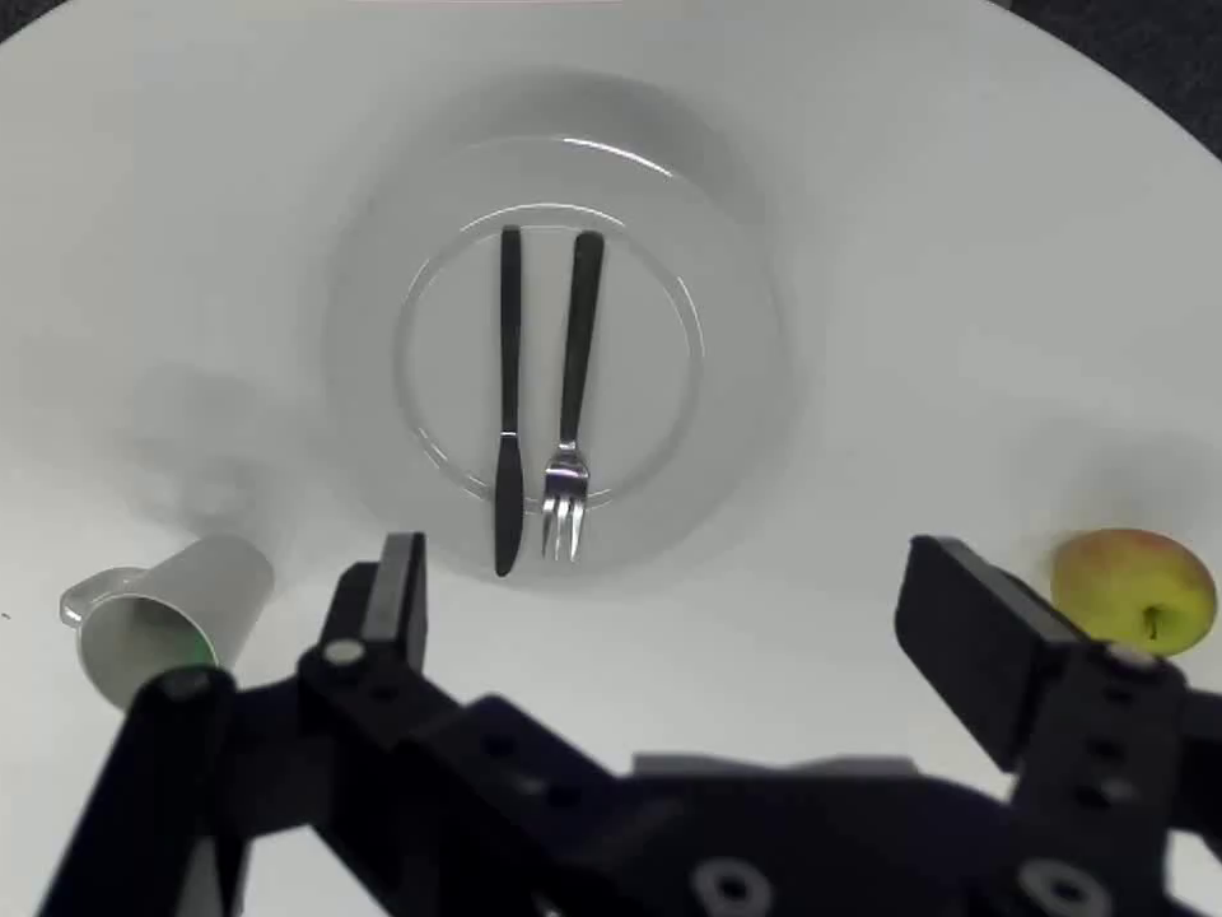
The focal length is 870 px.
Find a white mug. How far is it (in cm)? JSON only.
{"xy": [217, 587], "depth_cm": 51.7}
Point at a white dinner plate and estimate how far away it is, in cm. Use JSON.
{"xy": [648, 362], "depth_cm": 49.2}
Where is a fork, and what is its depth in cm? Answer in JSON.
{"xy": [577, 371], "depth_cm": 49.5}
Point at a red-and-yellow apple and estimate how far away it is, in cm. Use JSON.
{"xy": [1129, 580], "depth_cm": 44.1}
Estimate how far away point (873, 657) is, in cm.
53.7
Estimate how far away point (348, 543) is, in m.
0.571
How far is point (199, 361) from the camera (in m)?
0.546
